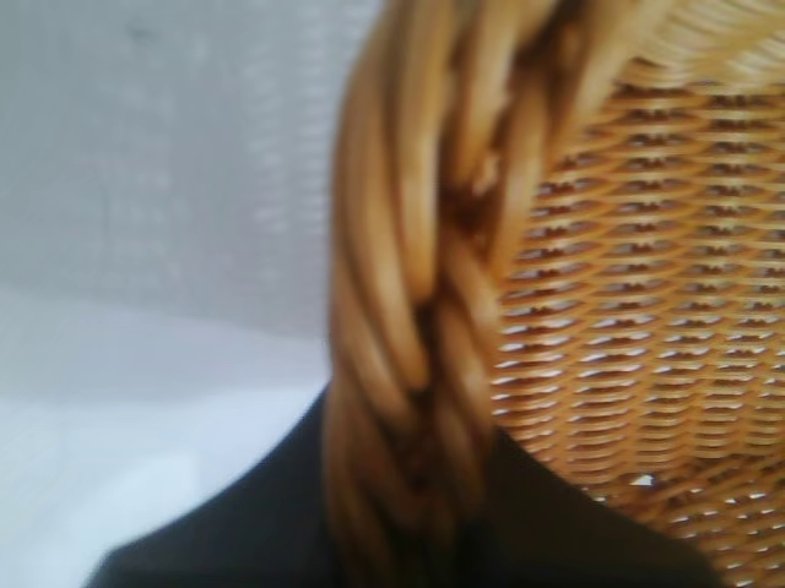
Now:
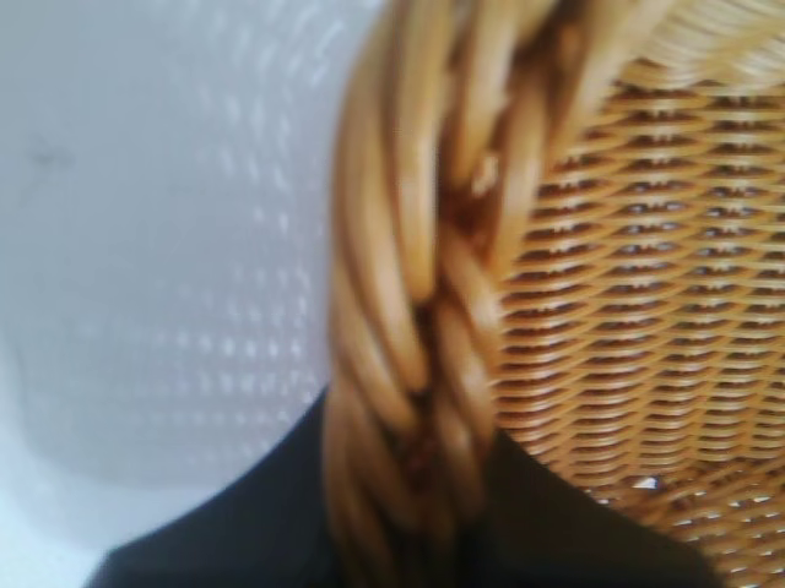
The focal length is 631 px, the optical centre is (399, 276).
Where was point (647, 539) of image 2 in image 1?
on the gripper
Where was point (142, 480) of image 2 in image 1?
[184, 327]
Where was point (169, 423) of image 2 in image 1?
[208, 278]
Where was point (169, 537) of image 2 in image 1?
on the gripper
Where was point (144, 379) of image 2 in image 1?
[191, 238]
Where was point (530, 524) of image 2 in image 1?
on the gripper
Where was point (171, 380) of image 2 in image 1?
[211, 242]
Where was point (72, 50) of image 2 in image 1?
out of view
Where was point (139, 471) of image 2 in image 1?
[182, 318]
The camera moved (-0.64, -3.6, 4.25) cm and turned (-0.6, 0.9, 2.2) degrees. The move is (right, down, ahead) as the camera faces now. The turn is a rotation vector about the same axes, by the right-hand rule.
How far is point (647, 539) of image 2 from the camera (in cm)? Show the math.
Same point in image 1: it moves with the camera, so can't triangulate
Estimated depth ≈ 6.0 cm
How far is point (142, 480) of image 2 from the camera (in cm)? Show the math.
Same point in image 1: (184, 327)
Lens distortion: small
Without the rotation = (184, 327) rotated by (0.6, -0.9, -2.2) degrees = (175, 329)
Parallax in y = 329 − 480 = -151 px
Pixels from centre = 329 − 276 = 53 px
Depth = (focal length × move down − pixels from centre × move ahead) ÷ parallax = (631 × (-3.6) − 53 × 4.25) ÷ (-151) = (-2271.6 − 225.25) ÷ (-151) = -2496.85 ÷ (-151) = 16.5 cm
